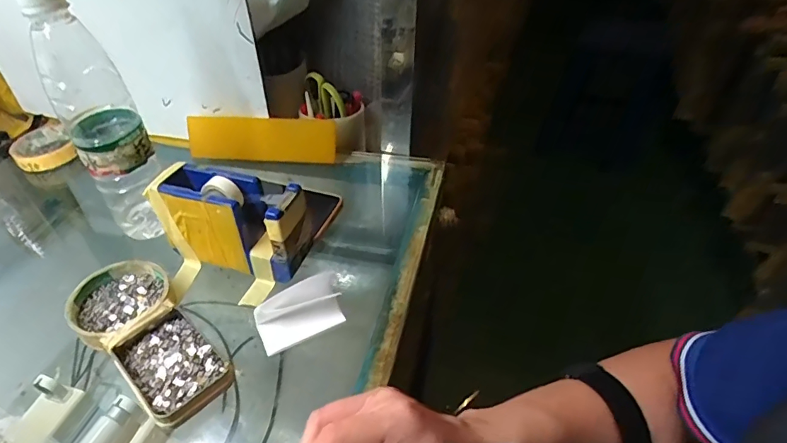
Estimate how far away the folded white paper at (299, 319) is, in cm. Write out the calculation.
Endpoints: (257, 332), (340, 293)
Physical size ~ 7.3 cm
Apparent size = sqrt((340 - 257)**2 + (332 - 293)**2) = 92 px
Focal length ~ 450 px
Depth = focal length * physical size / apparent size = 450 * 7.3 / 92 = 35.7 cm
